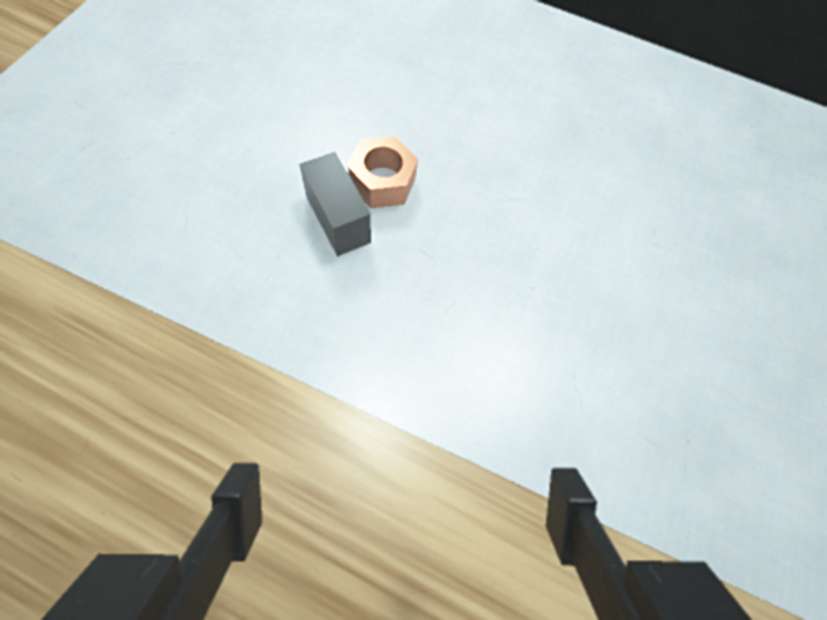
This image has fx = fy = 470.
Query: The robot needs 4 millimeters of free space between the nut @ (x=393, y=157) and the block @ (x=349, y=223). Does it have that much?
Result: yes
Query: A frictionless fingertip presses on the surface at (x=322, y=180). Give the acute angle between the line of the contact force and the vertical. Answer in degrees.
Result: 0
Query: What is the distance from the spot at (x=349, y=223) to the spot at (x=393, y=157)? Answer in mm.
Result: 69
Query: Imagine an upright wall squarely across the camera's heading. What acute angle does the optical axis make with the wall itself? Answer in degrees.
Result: 23
